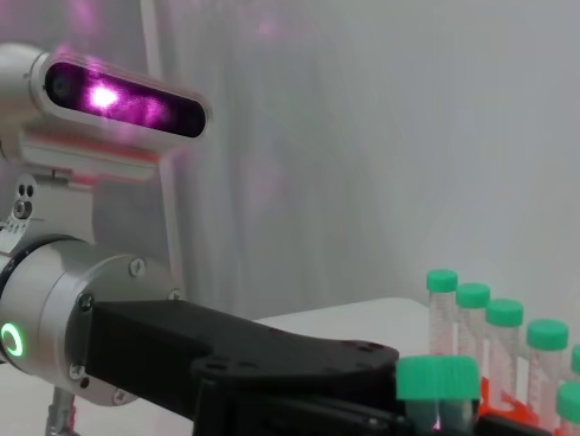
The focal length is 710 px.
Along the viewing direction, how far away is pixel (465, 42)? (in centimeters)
66.6

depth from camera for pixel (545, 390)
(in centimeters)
39.5

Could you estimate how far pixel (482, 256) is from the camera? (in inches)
26.9

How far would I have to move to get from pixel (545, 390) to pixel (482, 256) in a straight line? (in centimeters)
29.6

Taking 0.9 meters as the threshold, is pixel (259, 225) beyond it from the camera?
yes

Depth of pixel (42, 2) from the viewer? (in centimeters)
143.7

